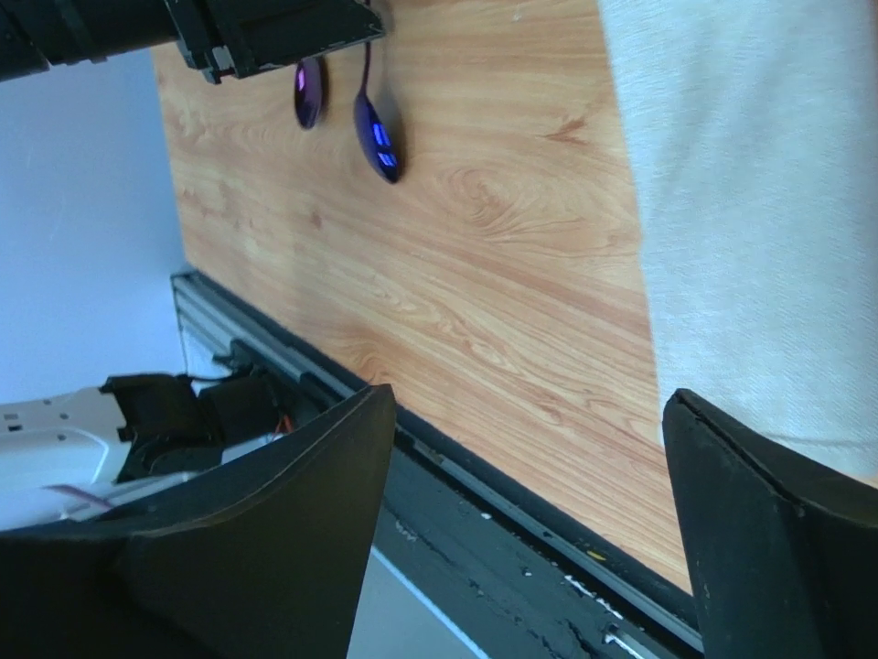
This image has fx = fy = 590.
How far must the end effector move forward until its tips are level with the grey cloth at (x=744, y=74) (inches)?
=> 3.8 inches
Tell me whether the grey cloth is left or right of the end effector.
=> right
